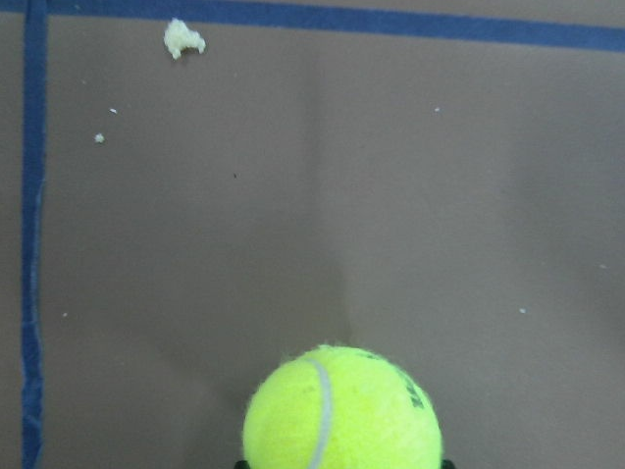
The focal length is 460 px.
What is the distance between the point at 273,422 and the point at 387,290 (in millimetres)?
82

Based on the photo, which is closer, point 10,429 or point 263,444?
point 263,444

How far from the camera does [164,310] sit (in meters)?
0.200

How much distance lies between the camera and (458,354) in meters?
0.203

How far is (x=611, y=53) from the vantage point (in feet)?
0.636

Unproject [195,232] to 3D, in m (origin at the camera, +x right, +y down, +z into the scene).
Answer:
(-0.051, -0.001, 0.198)

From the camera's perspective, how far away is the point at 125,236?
0.647 feet

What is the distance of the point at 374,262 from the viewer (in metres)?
0.200

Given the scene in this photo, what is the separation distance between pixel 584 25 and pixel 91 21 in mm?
208

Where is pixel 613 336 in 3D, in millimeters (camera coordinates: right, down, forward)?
(135, 46, 204)

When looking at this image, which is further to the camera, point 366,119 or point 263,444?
point 366,119

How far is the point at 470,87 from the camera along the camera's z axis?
194mm

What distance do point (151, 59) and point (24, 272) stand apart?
107 millimetres

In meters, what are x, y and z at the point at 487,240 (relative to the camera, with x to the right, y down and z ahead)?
(0.076, 0.003, 0.200)

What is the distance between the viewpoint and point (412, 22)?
192 mm

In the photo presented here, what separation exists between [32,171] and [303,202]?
0.117 m

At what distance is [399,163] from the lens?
197 millimetres

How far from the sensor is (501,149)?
19.7 cm

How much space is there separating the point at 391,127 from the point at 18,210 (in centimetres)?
16.5

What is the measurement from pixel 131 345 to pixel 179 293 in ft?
0.103
